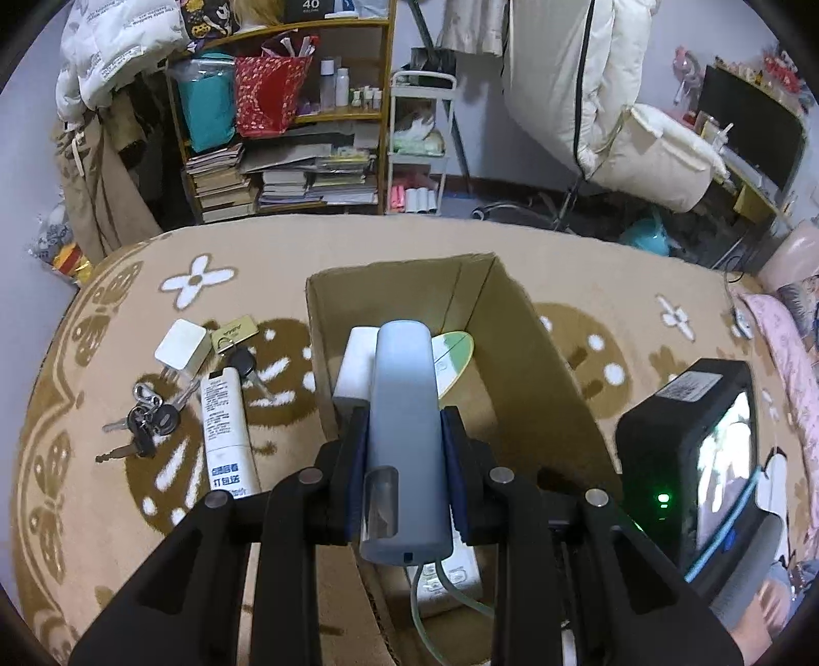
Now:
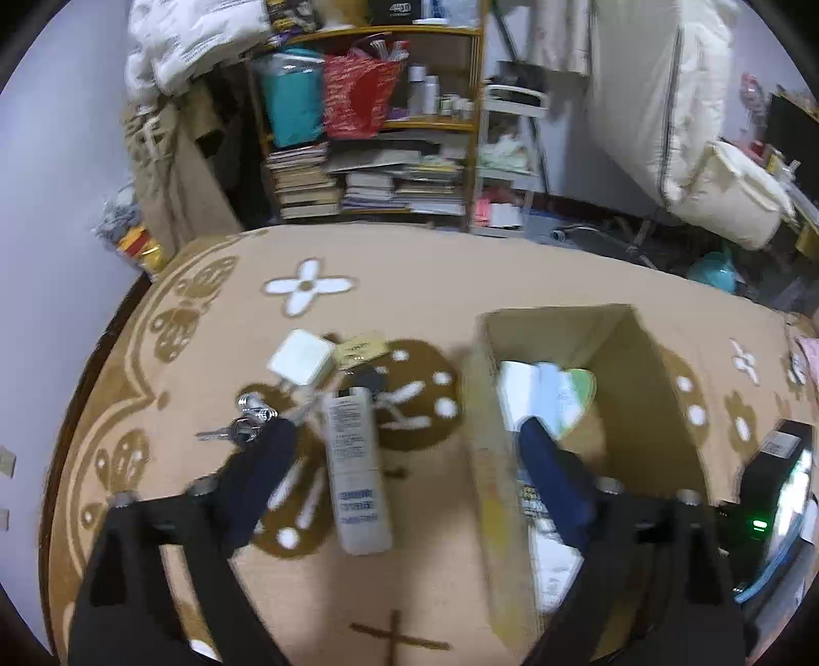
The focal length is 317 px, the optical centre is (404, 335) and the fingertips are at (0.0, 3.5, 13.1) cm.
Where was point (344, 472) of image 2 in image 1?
[215, 448]
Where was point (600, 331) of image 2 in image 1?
[465, 286]
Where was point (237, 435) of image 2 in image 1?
[133, 423]
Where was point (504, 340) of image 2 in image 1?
[346, 304]
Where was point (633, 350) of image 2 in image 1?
[505, 302]
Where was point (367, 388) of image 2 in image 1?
[235, 367]
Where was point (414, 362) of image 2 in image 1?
[282, 340]
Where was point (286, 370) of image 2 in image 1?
[167, 357]
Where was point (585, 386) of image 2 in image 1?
[461, 349]
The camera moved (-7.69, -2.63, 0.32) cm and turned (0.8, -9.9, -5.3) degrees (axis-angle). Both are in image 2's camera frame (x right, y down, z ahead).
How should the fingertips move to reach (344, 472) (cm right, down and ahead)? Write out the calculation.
Match in image 1: (215, 448)
Lens distortion: too large to triangulate
Depth: about 23.3 cm
Right of the camera: about -4.8 cm
Down from the camera: about 10.9 cm
Offset = (right, down, depth) - fingertips = (-4.8, 10.9, 23.3) - (0.0, 3.5, 13.1) = (-4.8, 7.4, 10.2) cm
Would the fingertips close on that exact spot? no
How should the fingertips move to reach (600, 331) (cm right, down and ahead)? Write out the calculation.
Match in image 1: (465, 286)
Lens distortion: too large to triangulate
Depth: about 24.0 cm
Right of the camera: about 17.2 cm
Down from the camera: about -0.3 cm
Offset = (right, down, depth) - fingertips = (17.2, -0.3, 24.0) - (0.0, 3.5, 13.1) = (17.2, -3.8, 10.9) cm
Would the fingertips close on that exact spot? no
